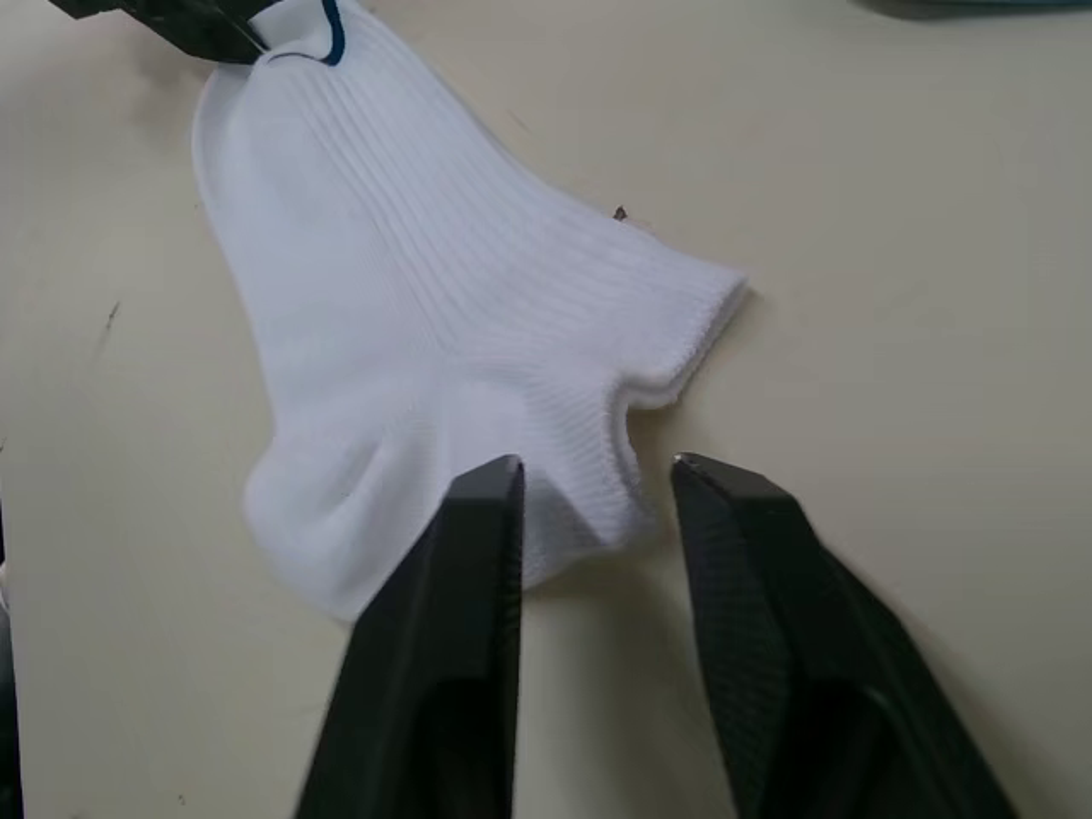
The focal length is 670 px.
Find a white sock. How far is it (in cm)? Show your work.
Pixel: (453, 316)
Endpoints: (258, 541), (523, 168)
Size in pixels = √((523 − 258)² + (541 − 168)²) = 458 px
Real size ≈ 10.0 cm
Depth = focal length × real size / size in pixels = 670 × 10.0 / 458 = 14.6 cm
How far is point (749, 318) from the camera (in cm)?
12.9
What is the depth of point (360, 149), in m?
0.181
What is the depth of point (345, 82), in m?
0.197
